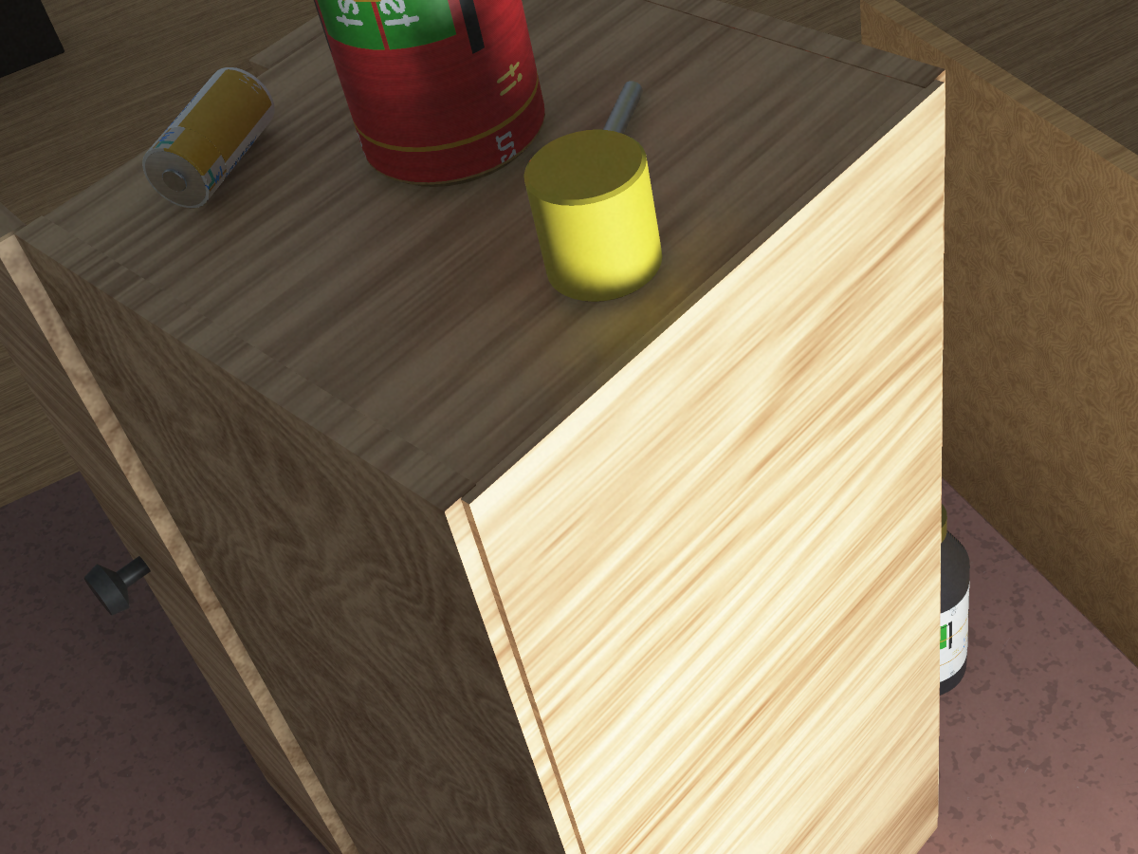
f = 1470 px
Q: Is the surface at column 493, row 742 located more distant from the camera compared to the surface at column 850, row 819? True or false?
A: False
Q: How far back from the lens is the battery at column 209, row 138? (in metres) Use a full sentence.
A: From where the picture was taken, the battery at column 209, row 138 is about 0.510 metres away.
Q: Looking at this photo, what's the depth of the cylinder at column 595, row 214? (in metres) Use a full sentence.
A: The picture puts the cylinder at column 595, row 214 at a depth of 0.422 metres.
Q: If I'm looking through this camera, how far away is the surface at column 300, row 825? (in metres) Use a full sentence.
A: The picture puts the surface at column 300, row 825 at a depth of 0.922 metres.
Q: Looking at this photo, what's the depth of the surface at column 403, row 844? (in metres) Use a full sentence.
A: The scene depth at the surface at column 403, row 844 is 0.736 metres.
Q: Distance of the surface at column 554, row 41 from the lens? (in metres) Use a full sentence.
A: The picture puts the surface at column 554, row 41 at a depth of 0.557 metres.
